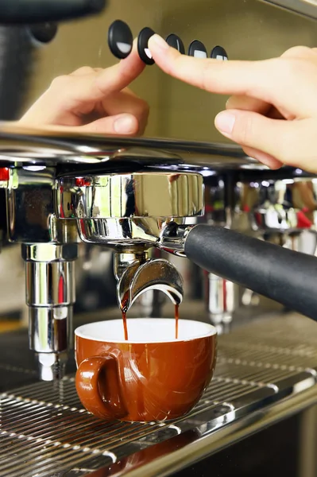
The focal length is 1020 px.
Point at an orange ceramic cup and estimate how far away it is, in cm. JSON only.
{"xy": [143, 367], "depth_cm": 64.0}
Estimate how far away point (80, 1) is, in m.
0.540
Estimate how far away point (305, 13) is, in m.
0.668
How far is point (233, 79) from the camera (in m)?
0.588
